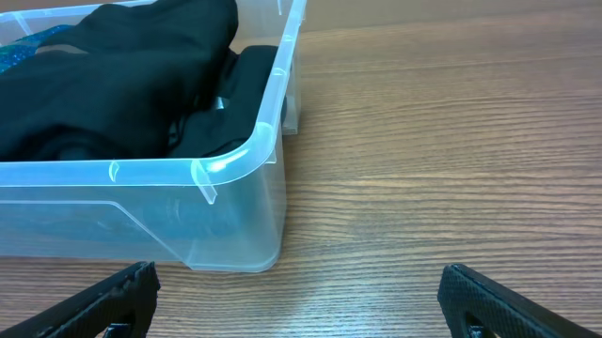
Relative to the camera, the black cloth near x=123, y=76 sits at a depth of 7.9 in.
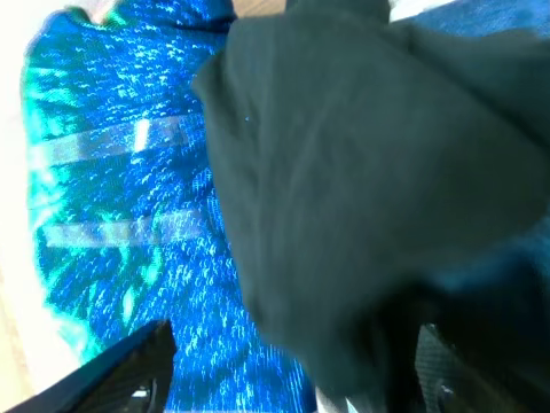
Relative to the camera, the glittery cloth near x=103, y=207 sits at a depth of 7.3 in.
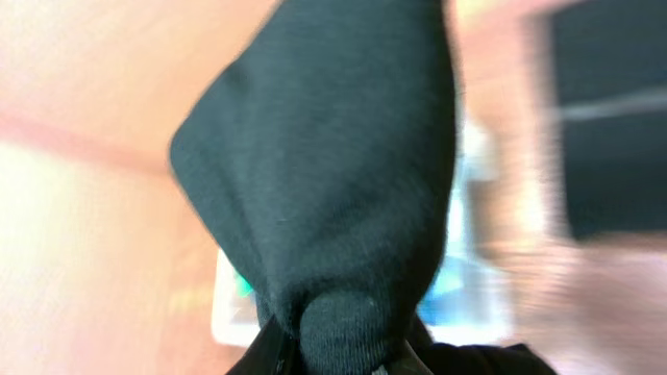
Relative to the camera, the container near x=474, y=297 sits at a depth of 14.1 in.
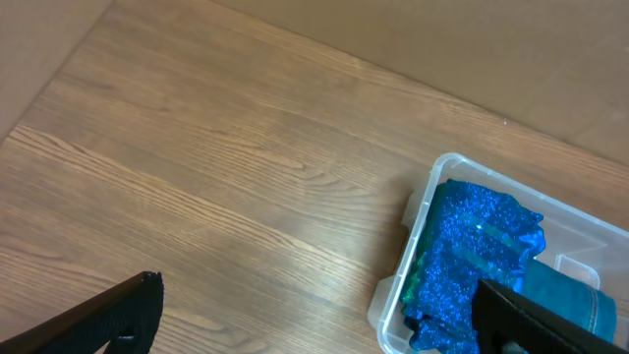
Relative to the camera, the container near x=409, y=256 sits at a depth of 15.9 in.
